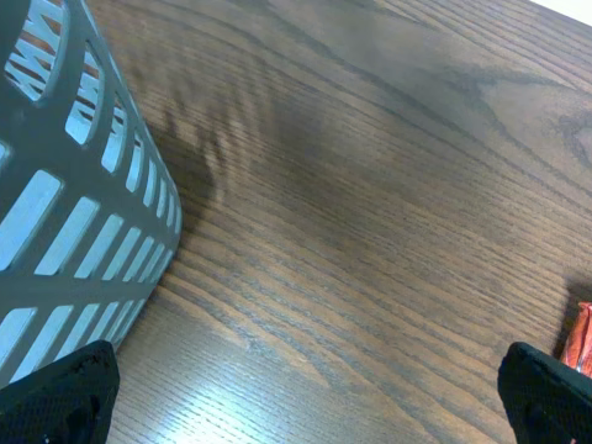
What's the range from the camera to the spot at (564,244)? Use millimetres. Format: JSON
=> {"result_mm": 285}
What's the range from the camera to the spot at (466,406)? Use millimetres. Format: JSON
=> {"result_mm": 262}
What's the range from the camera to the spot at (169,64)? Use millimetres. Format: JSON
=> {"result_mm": 305}
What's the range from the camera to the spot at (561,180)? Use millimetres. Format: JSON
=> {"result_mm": 295}
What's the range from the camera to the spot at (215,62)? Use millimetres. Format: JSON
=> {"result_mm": 306}
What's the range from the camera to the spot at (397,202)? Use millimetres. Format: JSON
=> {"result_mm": 289}
